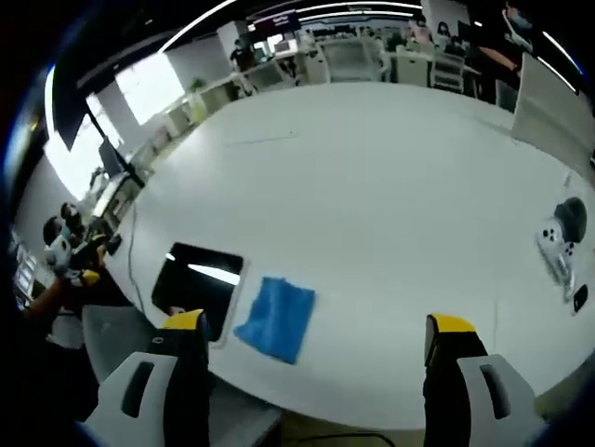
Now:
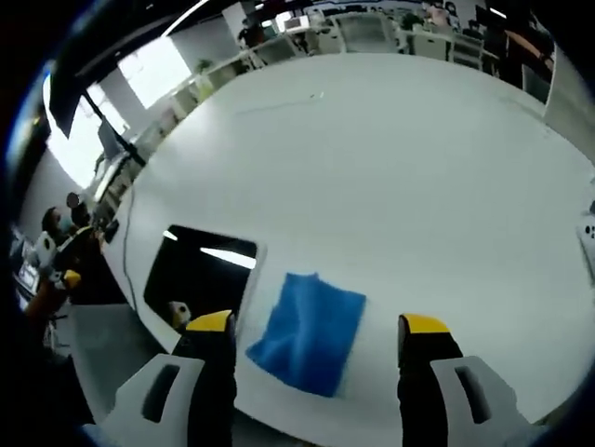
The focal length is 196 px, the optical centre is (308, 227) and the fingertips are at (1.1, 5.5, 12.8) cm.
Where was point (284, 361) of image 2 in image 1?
[259, 337]
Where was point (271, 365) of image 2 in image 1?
[250, 339]
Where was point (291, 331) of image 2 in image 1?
[265, 316]
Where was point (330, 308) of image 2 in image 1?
[292, 301]
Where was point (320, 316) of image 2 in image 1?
[284, 307]
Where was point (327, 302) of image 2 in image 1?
[289, 297]
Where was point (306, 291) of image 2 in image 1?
[275, 289]
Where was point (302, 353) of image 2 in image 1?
[272, 332]
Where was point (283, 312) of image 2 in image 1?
[260, 304]
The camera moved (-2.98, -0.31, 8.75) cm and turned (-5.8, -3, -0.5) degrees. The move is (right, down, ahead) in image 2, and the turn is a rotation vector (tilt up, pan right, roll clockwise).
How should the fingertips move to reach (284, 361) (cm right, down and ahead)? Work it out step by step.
Same point in image 1: (259, 337)
Lens distortion: too large to triangulate
Estimated depth ≈ 14.8 cm
Right of the camera ≈ -2.2 cm
Down from the camera ≈ 12.2 cm
Offset = (right, down, depth) - fingertips = (-2.2, 12.2, 14.8) - (1.1, 5.5, 12.8) = (-3.3, 6.7, 2.0) cm
Between the fingers? no
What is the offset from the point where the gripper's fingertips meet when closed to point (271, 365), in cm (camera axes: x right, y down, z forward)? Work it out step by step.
Same point in image 1: (250, 339)
Lens distortion: too large to triangulate
Estimated depth ≈ 14.6 cm
Right of the camera ≈ -3.5 cm
Down from the camera ≈ 12.6 cm
Offset = (right, down, depth) - fingertips = (-3.5, 12.6, 14.6) - (1.1, 5.5, 12.8) = (-4.6, 7.1, 1.8) cm
Between the fingers? no
